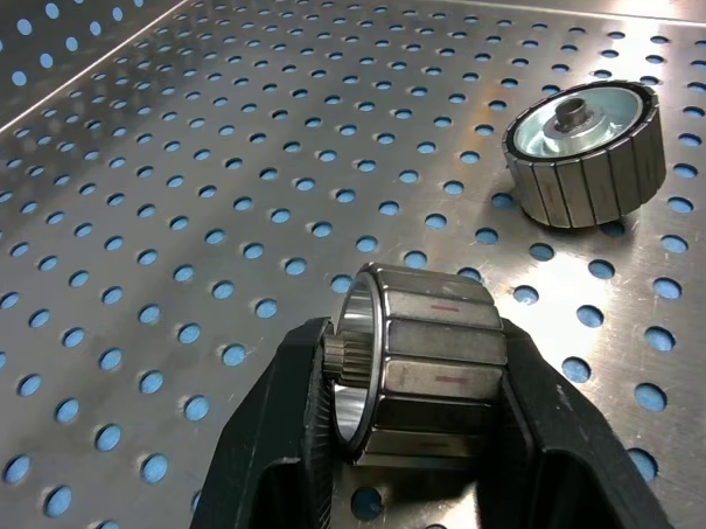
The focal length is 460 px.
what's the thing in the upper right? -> a short metal cylinder with ribbed sides
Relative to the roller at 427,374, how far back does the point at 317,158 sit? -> 8.3 centimetres
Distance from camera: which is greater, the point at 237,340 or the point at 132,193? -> The point at 132,193
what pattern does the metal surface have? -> It has rows of round holes punched through it, with blue showing through.
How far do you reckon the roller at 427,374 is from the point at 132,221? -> 11.7 centimetres
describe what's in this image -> A black two-finger gripper is around a ribbed metal ring on a perforated metal surface, with a similar cylindrical part sitting further back on the right.
